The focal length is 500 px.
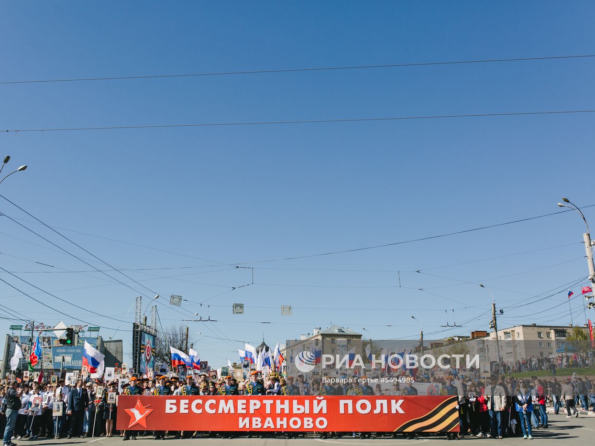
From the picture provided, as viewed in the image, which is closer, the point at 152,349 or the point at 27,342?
the point at 152,349

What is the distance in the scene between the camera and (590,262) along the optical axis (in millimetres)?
26923

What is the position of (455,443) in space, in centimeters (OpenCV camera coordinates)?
(460, 645, 1485)

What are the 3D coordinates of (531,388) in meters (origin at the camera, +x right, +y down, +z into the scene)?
(7.75, 5.50, 16.95)

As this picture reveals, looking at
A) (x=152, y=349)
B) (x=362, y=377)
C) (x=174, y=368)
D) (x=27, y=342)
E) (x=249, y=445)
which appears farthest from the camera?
(x=27, y=342)

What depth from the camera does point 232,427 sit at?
1592 cm

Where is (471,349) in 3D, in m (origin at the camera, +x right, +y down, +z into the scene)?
(6.41, 4.68, 18.78)

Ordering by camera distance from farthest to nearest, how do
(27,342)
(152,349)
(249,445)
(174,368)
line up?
1. (27,342)
2. (152,349)
3. (174,368)
4. (249,445)

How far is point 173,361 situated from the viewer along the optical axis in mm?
33131

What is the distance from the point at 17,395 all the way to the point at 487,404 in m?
14.8

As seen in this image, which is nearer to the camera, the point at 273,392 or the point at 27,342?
the point at 273,392

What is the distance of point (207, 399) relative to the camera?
52.8ft

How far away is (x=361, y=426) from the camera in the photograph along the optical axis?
15.9 metres

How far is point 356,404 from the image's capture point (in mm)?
16030

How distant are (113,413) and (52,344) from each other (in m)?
56.7

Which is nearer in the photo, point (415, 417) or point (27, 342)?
point (415, 417)

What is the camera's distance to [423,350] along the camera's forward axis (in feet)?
61.5

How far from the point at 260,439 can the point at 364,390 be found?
3798 millimetres

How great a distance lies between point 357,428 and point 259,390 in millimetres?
3611

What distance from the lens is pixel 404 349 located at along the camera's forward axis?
59.0 ft

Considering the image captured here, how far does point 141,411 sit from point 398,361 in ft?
28.6

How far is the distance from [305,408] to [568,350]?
14.4 meters

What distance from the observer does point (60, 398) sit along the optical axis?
17145 mm
